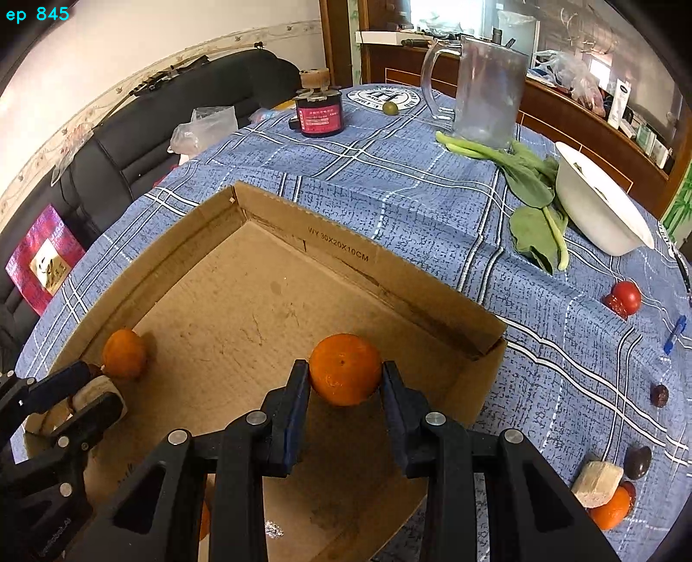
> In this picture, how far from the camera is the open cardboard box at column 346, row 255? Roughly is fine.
approximately 15 cm
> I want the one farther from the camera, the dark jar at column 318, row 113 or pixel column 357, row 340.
the dark jar at column 318, row 113
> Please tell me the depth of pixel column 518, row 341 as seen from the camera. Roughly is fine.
approximately 13 cm
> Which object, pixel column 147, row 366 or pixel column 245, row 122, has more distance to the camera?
pixel column 245, row 122
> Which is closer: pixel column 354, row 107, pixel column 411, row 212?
pixel column 411, row 212
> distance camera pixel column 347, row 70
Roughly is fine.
approximately 99 cm
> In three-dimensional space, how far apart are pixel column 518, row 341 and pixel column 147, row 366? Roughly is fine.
approximately 24 cm
